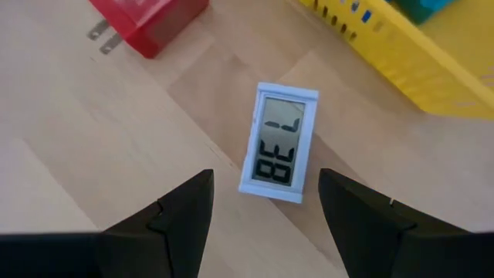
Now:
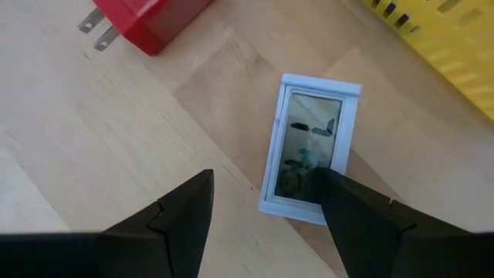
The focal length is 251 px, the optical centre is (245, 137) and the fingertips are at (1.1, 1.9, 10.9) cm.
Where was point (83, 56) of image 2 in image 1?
[90, 59]
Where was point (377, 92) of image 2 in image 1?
[332, 87]
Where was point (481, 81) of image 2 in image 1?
[410, 83]
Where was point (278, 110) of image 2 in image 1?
[254, 111]
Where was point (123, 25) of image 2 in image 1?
[126, 33]
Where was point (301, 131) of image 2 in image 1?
[273, 128]
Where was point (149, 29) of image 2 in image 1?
[147, 36]
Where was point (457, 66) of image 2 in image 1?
[393, 71]
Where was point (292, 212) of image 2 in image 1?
[270, 193]
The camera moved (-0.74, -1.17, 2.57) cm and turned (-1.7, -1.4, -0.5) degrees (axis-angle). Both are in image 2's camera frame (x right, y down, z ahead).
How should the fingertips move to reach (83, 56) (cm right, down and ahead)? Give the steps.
Same point in image 1: (90, 59)
Lens distortion: small
With the camera's turn undone = (90, 59) rotated by (1.7, 1.4, 0.5) degrees = (98, 51)
Shift in x = 98 − 83 = 15 px
Pixels from centre = 98 − 245 = -147 px
Depth = (focal length × move right − pixels from centre × move ahead) / shift = (251 × (-0.74) − (-147) × 2.57) / 15 = (-185.74 − (-377.79)) / 15 = 192.05 / 15 = 12.8 cm
Right of the camera ≈ -8.4 cm
Down from the camera ≈ -4.2 cm
From the fingertips = (right, down, depth) − fingertips = (-8.4, -4.2, 12.8) − (1.1, 1.9, 10.9) = (-9.5, -6.1, 1.9) cm
Is that point where the fingertips would close? no
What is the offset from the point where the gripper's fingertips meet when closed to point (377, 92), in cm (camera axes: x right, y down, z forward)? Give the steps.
Same point in image 1: (332, 87)
Lens distortion: small
With the camera's turn undone = (332, 87) rotated by (1.7, 1.4, 0.5) degrees = (340, 80)
Shift in x = 340 − 377 = -37 px
Pixels from centre = 340 − 245 = 95 px
Depth = (focal length × move right − pixels from centre × move ahead) / shift = (251 × (-0.74) − 95 × 2.57) / (-37) = (-185.74 − 244.15) / (-37) = -429.89 / (-37) = 11.6 cm
Right of the camera = (x − centre x) × depth / focal length = (377 − 245) × 11.6 / 251 = 6.1 cm
Down from the camera = (y − centre y) × depth / focal length = (92 − 137) × 11.6 / 251 = -2.1 cm
From the fingertips = (right, down, depth) − fingertips = (6.1, -2.1, 11.6) − (1.1, 1.9, 10.9) = (5.0, -4.0, 0.7) cm
Is that point where the fingertips would close? no
